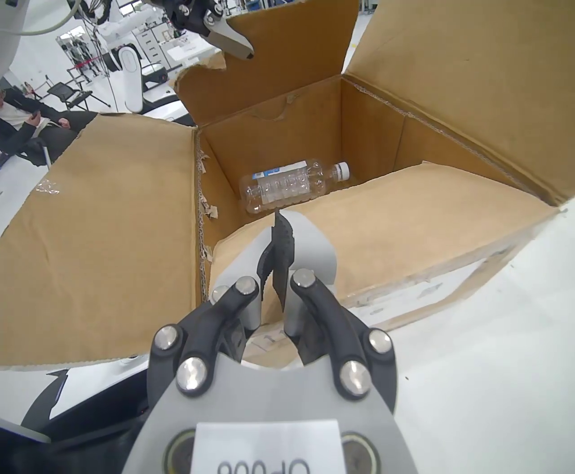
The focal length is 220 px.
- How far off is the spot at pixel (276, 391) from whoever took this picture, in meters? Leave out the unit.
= 0.056
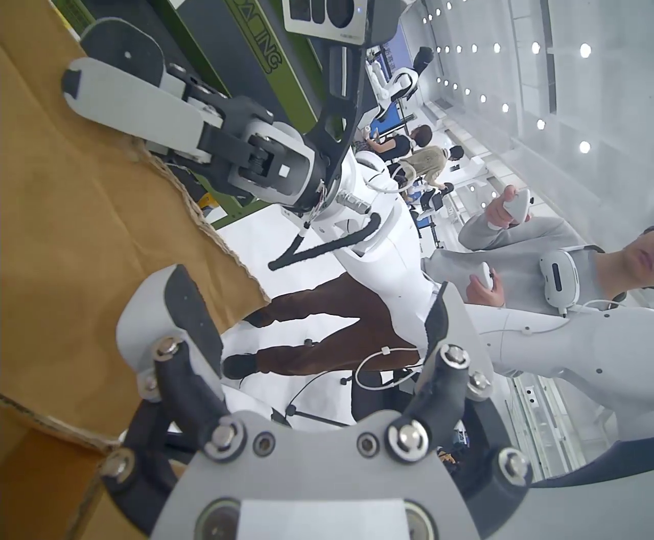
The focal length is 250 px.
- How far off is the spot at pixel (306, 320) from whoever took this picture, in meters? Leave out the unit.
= 1.745
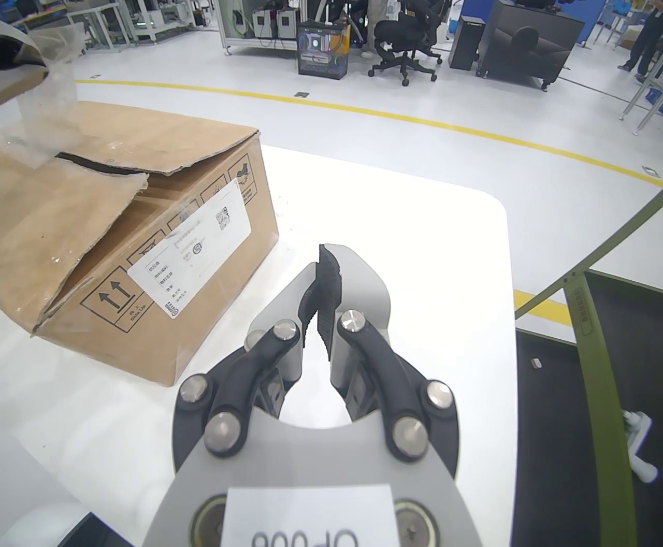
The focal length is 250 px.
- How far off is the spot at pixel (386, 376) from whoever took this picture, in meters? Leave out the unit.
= 0.070
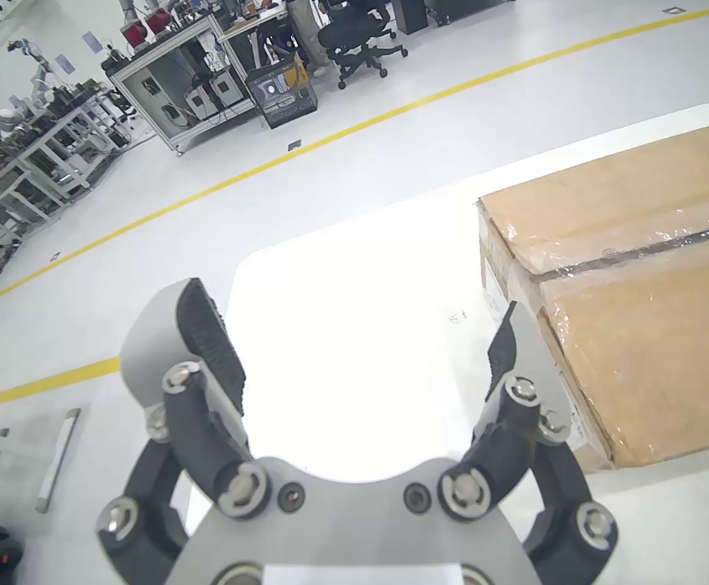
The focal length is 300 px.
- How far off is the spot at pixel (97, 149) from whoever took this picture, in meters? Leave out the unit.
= 3.903
